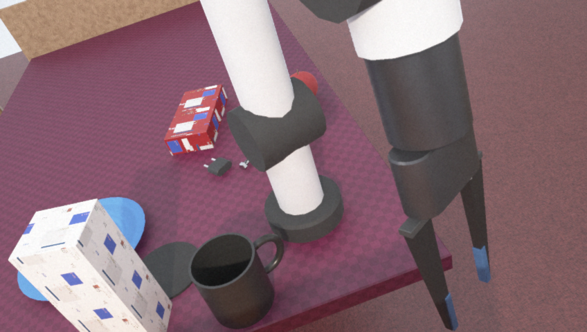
The box seen at (196, 120) appears at a camera distance of 34.8 in.
The photo places the charger seen at (219, 166) at a depth of 31.1 in.
The z-distance from the camera to the mug seen at (226, 265) is 23.3 in.
From where the picture was taken, the surface at (409, 52) is about 10.0 in away.
From the viewpoint of this photo, the surface at (243, 281) is 20.1 in away.
The surface at (127, 321) lies at roughly 20.3 in from the camera.
The depth of the surface at (185, 45) is 51.7 in.
